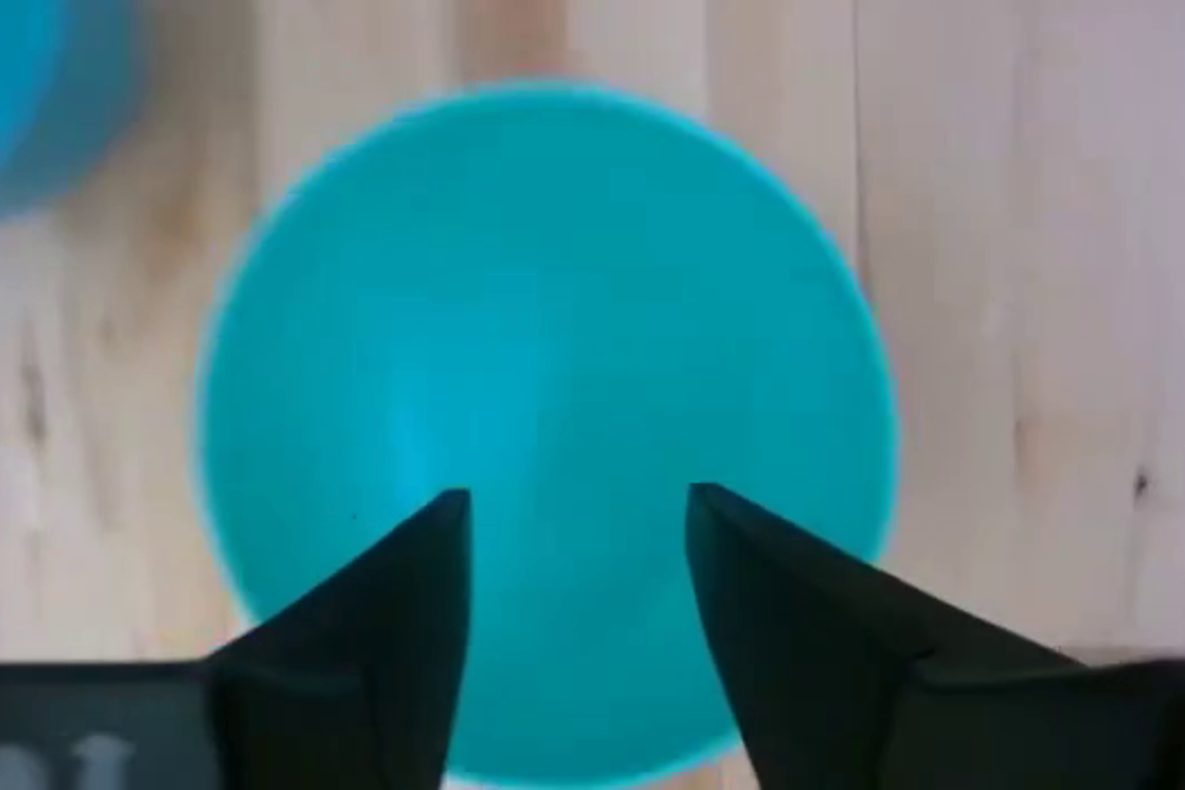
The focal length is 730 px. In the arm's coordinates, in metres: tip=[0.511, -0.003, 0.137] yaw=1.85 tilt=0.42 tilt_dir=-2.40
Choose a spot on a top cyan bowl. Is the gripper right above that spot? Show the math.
Top cyan bowl: at (542, 314)
Spot straight below the gripper: (614, 466)
Error right in the image: about -0.020 m
Error up in the image: about 0.043 m
Image right, in the arm's axes = (cos(yaw), sin(yaw)) = (cos(1.85), sin(1.85)) = (-0.276, 0.961)
Image up, in the arm's axes = (-sin(yaw), cos(yaw)) = (-0.961, -0.276)
Move = error right * image right + error up * image up = -0.020 * (-0.276, 0.961) + 0.043 * (-0.961, -0.276) = (-0.036, -0.031) m
Goal = tip + move = (0.511, -0.003) + (-0.036, -0.031) = (0.475, -0.034) m
Length of the move = sqrt((-0.036)^2 + (-0.031)^2) = 0.048 m
Lined up (within 0.02 m)? 0.048 >= 0.02, so no
